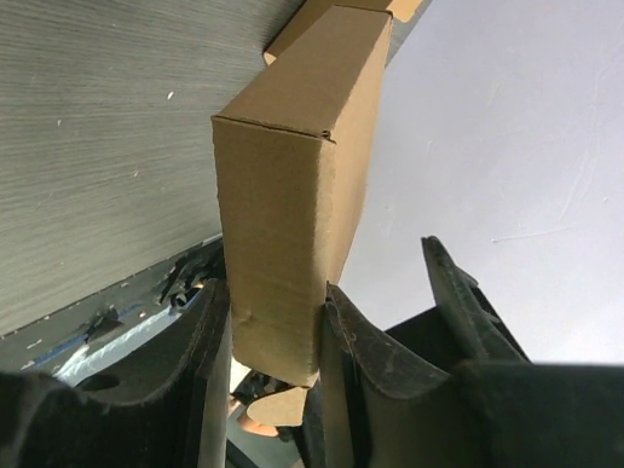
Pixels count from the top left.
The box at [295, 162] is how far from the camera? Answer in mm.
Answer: 99 mm.
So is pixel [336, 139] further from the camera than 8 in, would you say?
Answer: No.
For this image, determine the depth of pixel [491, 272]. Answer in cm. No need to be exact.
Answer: 81 cm.
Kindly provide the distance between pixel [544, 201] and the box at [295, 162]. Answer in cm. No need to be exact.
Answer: 74 cm.
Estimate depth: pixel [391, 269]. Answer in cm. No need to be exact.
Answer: 86 cm.
